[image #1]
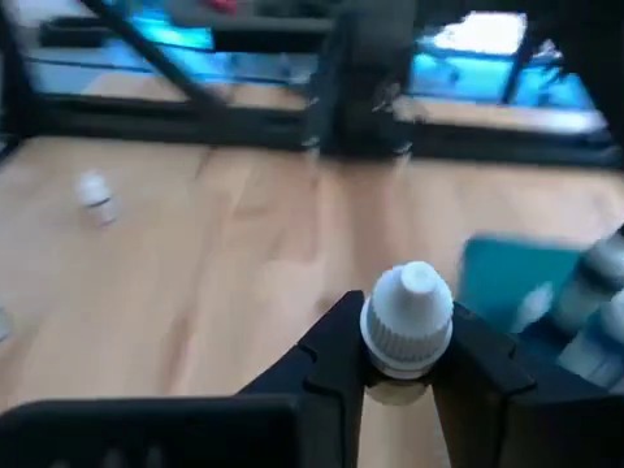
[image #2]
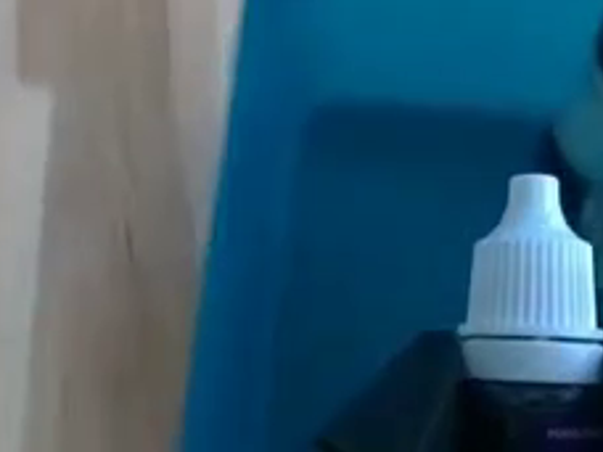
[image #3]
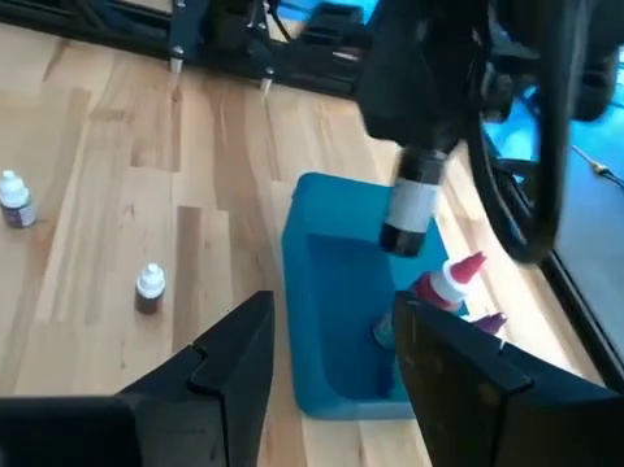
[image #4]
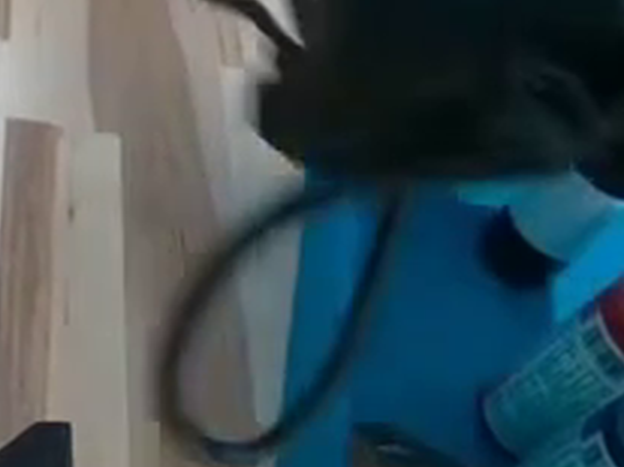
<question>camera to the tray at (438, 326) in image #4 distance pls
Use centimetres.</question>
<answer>~37.7 cm</answer>
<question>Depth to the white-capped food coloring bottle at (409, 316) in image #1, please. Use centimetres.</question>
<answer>~7.5 cm</answer>
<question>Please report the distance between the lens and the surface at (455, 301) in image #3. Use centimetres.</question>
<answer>~29.2 cm</answer>
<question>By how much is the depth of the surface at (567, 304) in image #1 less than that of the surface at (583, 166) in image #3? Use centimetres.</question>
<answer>243.0 cm</answer>
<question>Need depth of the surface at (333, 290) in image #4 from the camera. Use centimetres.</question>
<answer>~36.6 cm</answer>
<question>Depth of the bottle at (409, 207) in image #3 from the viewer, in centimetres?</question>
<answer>~30.9 cm</answer>
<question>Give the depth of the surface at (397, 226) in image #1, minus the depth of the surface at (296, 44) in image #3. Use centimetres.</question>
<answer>13.8 cm</answer>
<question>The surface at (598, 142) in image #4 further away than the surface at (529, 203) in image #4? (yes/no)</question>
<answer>No</answer>
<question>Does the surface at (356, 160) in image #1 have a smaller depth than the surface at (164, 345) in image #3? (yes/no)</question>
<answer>No</answer>
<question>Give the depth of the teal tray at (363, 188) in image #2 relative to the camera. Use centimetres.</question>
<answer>~23.9 cm</answer>
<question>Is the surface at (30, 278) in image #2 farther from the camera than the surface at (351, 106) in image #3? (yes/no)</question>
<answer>No</answer>
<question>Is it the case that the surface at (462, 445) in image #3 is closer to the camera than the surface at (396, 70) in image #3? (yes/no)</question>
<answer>Yes</answer>
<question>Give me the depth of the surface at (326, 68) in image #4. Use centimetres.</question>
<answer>~15.8 cm</answer>
